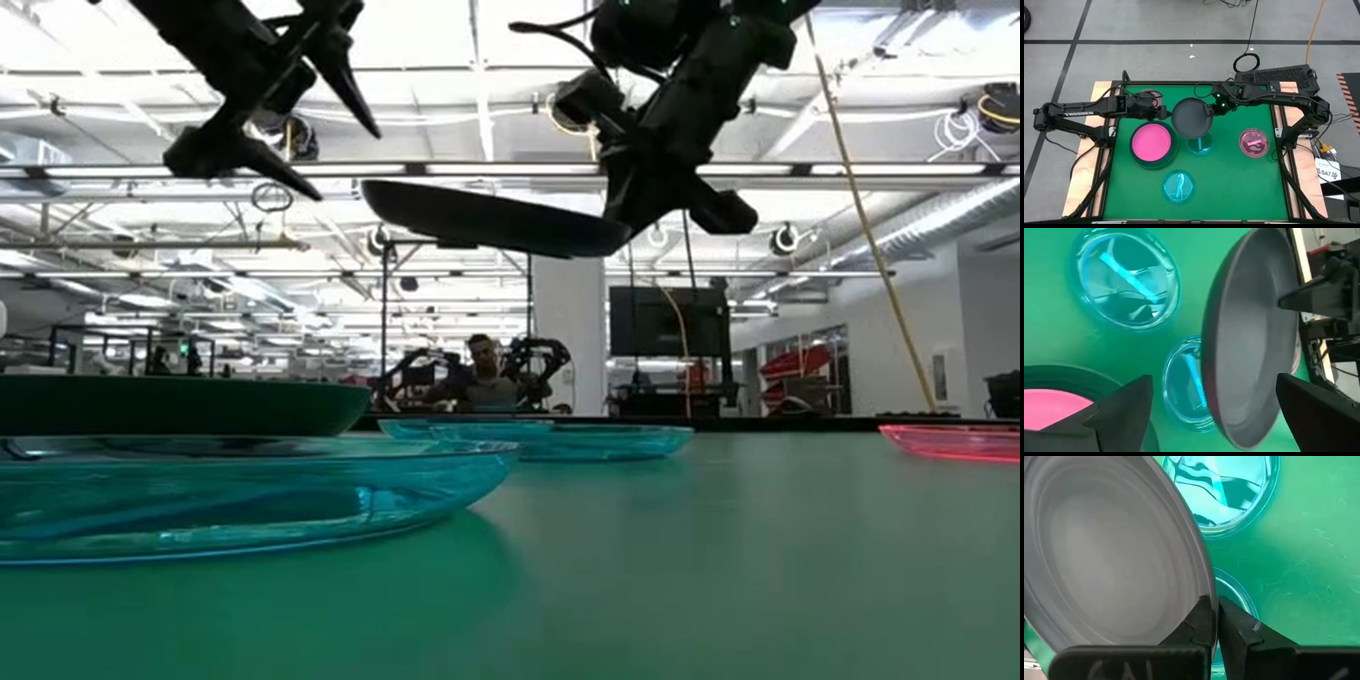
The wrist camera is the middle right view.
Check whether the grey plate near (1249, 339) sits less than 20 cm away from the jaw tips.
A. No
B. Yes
B
